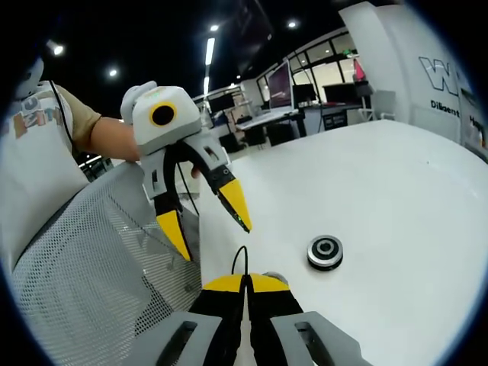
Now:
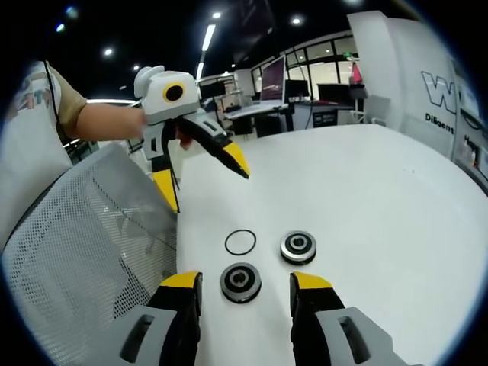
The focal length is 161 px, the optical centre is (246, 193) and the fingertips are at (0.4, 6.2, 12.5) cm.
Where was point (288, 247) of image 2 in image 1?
[315, 253]
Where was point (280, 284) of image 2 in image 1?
[308, 290]
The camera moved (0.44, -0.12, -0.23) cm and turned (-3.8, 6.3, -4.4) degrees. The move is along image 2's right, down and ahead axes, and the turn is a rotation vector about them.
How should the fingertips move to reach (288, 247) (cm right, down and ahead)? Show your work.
Match in image 1: (315, 253)
Lens distortion: too large to triangulate
Depth by eye ≈ 16.9 cm
Right of the camera ≈ 4.7 cm
Down from the camera ≈ 6.1 cm
From the fingertips = (right, down, depth) − fingertips = (4.7, 6.1, 16.9) − (0.4, 6.2, 12.5) = (4.3, -0.1, 4.4) cm
Would closing now pinch that exact spot? no
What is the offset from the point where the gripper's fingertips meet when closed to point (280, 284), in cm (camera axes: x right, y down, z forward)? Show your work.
Match in image 1: (308, 290)
Lens distortion: too large to triangulate
Depth by eye ≈ 15.2 cm
Right of the camera ≈ 3.8 cm
Down from the camera ≈ 9.8 cm
From the fingertips = (right, down, depth) − fingertips = (3.8, 9.8, 15.2) − (0.4, 6.2, 12.5) = (3.4, 3.6, 2.7) cm
Would closing now pinch that exact spot? no
